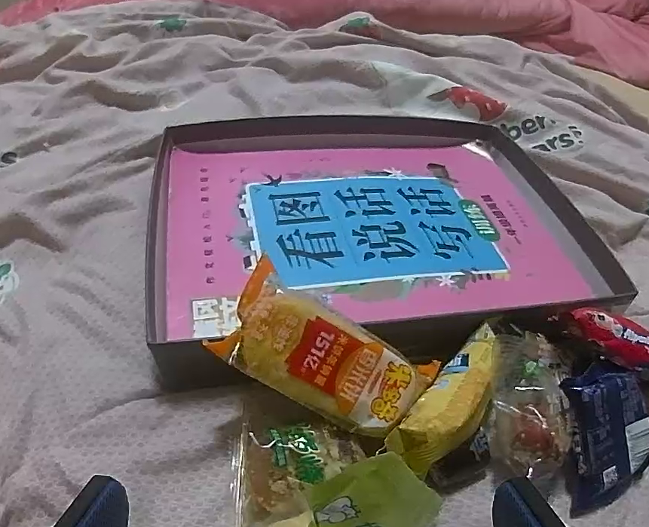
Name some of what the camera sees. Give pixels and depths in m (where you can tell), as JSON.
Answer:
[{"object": "orange cracker pack", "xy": [326, 369], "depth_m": 0.186}, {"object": "yellow pack", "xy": [447, 405], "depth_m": 0.186}, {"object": "clear candy bag", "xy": [528, 430]}, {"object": "dark blue packet", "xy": [607, 430], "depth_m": 0.186}, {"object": "red biscuit roll", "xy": [633, 353], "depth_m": 0.206}, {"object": "shallow dark box", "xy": [572, 212], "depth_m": 0.331}]

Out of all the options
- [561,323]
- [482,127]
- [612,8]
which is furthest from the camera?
[612,8]

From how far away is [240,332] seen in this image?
0.182 meters

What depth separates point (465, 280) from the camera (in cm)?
29.2

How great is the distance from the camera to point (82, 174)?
335mm

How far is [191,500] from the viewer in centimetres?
17.2

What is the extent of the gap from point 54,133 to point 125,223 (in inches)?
6.32

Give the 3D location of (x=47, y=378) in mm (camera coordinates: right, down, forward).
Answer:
(-144, 54, 204)

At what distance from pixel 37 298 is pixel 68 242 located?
0.056 meters

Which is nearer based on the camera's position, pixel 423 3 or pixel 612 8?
pixel 423 3

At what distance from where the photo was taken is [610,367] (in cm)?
21.0

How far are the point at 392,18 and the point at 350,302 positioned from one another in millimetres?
647

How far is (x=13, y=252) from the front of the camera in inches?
11.13

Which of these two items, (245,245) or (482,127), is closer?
(245,245)

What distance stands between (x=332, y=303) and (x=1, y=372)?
19.4cm

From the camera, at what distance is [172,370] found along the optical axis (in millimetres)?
212

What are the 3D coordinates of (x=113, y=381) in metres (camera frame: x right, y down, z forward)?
(-0.105, 0.056, 0.209)

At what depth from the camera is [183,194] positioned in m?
0.330
